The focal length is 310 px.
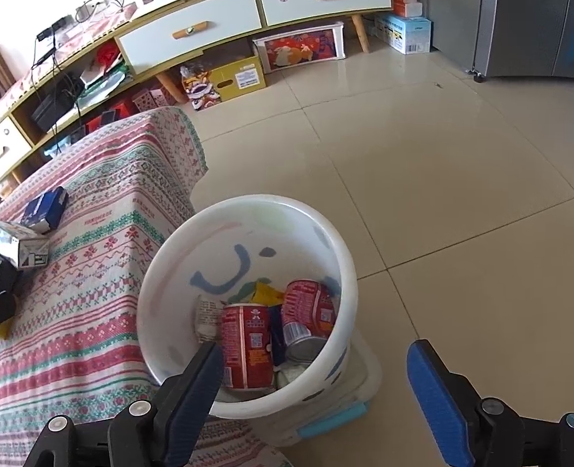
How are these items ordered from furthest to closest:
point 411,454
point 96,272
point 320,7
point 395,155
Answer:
point 320,7, point 395,155, point 411,454, point 96,272

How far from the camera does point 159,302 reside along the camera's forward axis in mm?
263

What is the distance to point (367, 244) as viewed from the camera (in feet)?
1.905

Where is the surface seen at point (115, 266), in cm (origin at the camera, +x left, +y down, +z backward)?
(16.5, 2.8, -26.6)

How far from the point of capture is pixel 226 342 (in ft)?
0.938

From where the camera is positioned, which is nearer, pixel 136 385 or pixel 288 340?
pixel 136 385

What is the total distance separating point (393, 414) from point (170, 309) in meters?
0.359

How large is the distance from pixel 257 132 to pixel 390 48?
2.405 feet

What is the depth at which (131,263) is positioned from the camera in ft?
0.878

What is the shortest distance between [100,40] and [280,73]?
2.226 ft

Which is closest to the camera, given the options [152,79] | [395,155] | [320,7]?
[395,155]

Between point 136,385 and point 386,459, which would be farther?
point 386,459

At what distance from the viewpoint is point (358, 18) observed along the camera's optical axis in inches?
37.52

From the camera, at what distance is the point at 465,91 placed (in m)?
0.836

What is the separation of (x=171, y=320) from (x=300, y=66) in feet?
3.624

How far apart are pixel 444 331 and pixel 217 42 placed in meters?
1.068

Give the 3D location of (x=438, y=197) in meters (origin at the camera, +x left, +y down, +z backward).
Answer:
(-0.323, -0.084, -0.613)

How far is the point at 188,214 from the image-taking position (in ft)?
1.504

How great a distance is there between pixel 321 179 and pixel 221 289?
0.428 metres

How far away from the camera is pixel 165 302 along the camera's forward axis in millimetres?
272

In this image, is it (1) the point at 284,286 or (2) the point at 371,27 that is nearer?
(1) the point at 284,286

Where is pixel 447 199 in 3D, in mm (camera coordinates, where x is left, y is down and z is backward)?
(-341, -79, -604)

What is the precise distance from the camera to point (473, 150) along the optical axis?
2.219 feet
